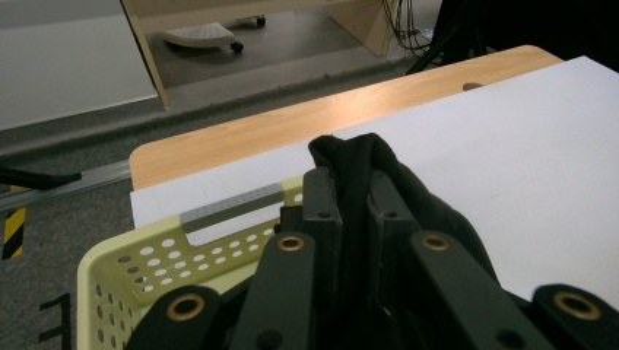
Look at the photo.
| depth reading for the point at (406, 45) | 178 cm |
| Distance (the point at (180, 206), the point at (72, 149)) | 118 cm |
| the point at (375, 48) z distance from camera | 174 cm |
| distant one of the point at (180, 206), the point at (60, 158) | The point at (60, 158) |
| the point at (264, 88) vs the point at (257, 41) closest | The point at (264, 88) |
